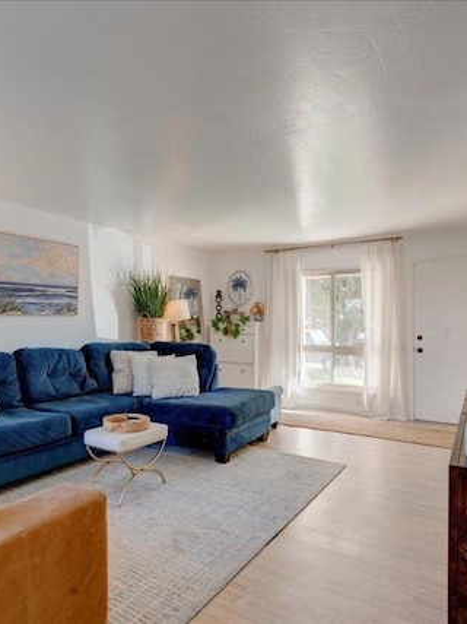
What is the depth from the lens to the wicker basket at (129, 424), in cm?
294.3
